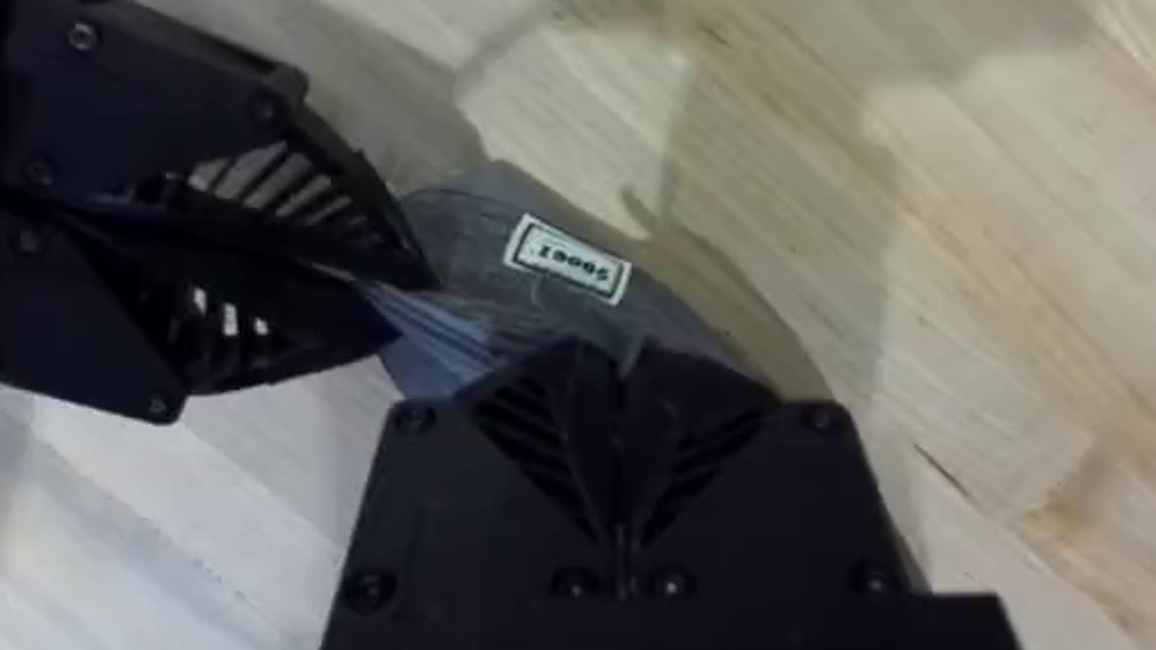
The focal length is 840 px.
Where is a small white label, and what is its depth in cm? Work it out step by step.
Position in the image: (566, 258)
Edge pixels: (508, 235), (625, 292)
Apparent size = √((625 - 508)² + (292 - 235)²) = 130 px
Physical size ≈ 3.9 cm
Depth = focal length × physical size / apparent size = 840 × 3.9 / 130 = 25.2 cm
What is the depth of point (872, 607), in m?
0.109
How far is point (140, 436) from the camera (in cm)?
32.1
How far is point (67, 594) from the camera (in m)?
0.342
